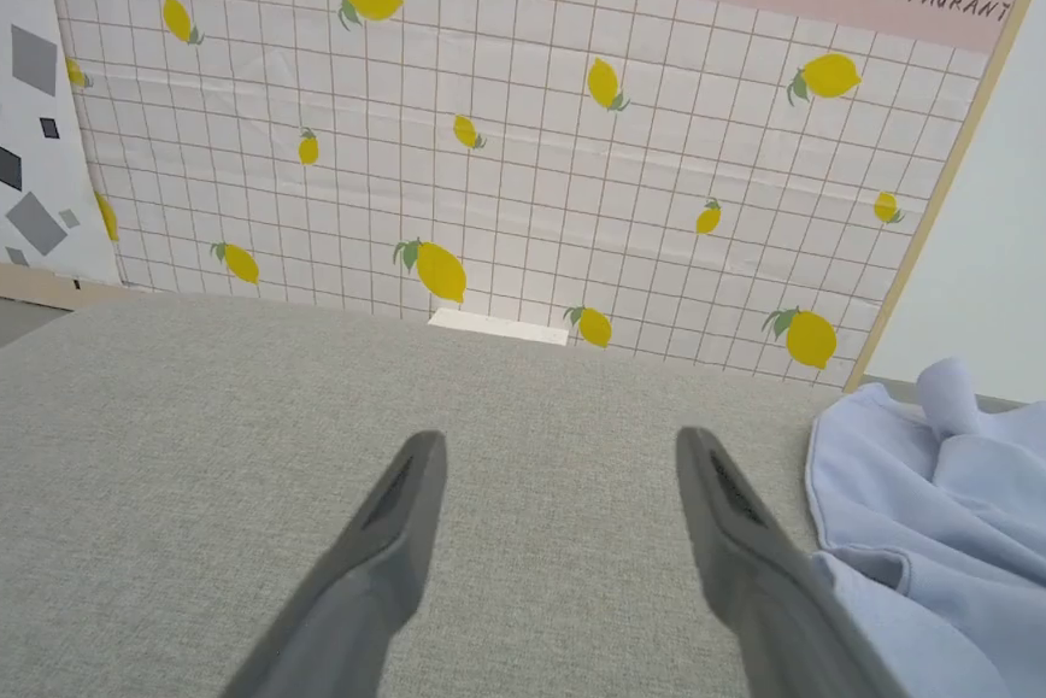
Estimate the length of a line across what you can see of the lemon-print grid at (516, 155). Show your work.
Real span ~ 123.9 cm
Opposite edges: (82, 94), (919, 213)
Apparent span = sqrt((919 - 82)**2 + (213 - 94)**2) = 845 px
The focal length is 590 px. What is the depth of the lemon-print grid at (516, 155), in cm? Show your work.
Distance from the camera = focal length * real span / apparent span = 590 * 123.9 / 845 = 86.5 cm
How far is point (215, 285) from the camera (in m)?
1.005
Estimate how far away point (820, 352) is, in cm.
92.9
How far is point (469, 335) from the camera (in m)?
0.445
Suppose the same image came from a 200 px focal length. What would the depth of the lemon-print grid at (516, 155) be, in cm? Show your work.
Distance from the camera = focal length * real span / apparent span = 200 * 123.9 / 845 = 29.3 cm
